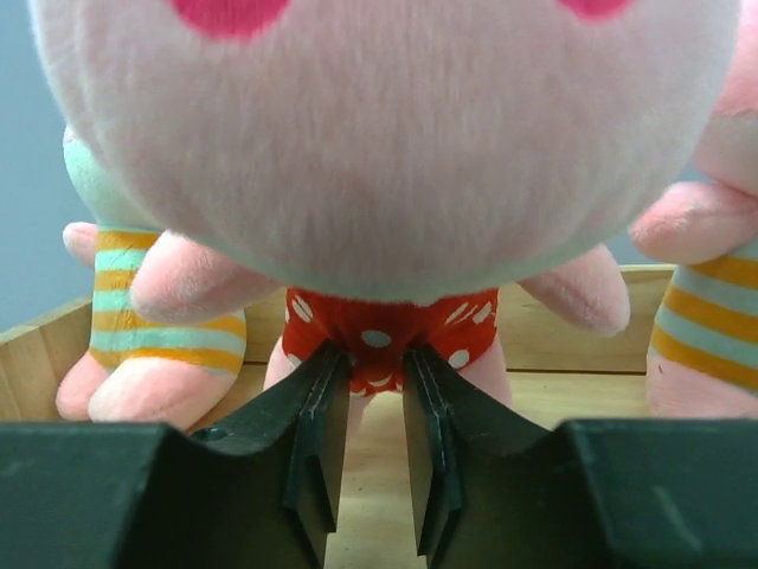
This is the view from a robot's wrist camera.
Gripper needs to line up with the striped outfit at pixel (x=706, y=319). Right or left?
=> right
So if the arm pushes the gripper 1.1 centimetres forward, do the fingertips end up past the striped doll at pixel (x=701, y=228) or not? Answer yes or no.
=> no
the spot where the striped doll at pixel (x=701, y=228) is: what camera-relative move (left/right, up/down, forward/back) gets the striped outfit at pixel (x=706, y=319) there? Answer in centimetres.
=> left by 1 centimetre; up by 3 centimetres; back by 2 centimetres
